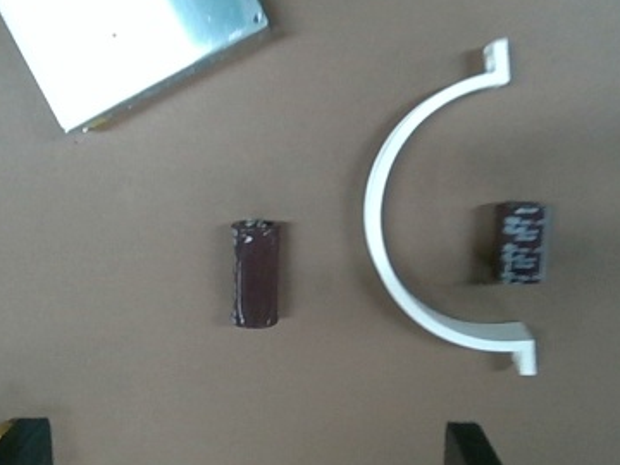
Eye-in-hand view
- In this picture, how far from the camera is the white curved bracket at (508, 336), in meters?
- It's roughly 0.405 meters from the lens.
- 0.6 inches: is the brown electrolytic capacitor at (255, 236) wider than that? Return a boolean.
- True
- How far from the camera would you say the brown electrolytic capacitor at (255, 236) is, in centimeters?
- I'd say 39.6 centimeters.
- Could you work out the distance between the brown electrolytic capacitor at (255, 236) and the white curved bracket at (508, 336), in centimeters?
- Straight line: 16.6 centimeters.
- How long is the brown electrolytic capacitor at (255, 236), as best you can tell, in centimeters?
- Around 6.6 centimeters long.
